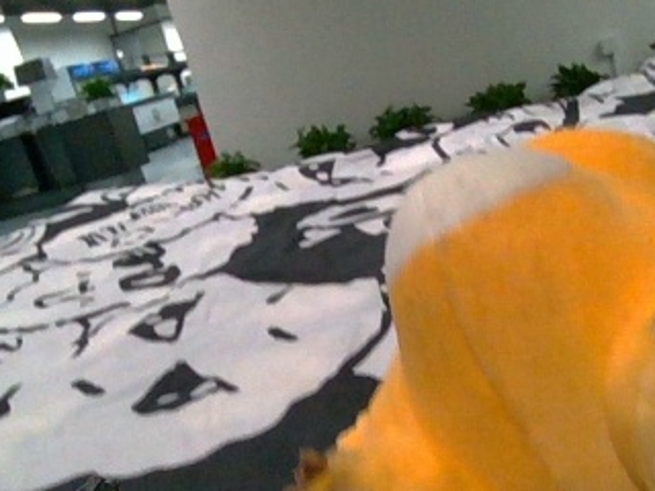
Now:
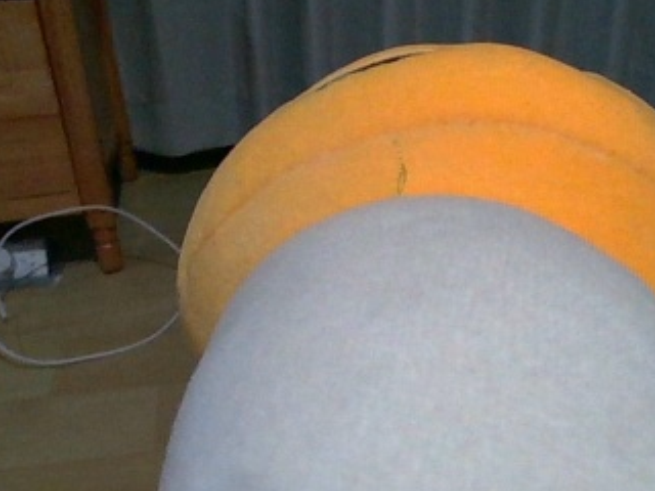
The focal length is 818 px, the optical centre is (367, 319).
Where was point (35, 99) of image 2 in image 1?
hidden
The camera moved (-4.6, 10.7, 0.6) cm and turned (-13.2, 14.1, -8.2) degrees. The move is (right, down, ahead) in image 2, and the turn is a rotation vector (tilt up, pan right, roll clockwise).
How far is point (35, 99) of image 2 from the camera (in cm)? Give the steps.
In image 1: hidden, so can't triangulate
Depth: about 106.5 cm
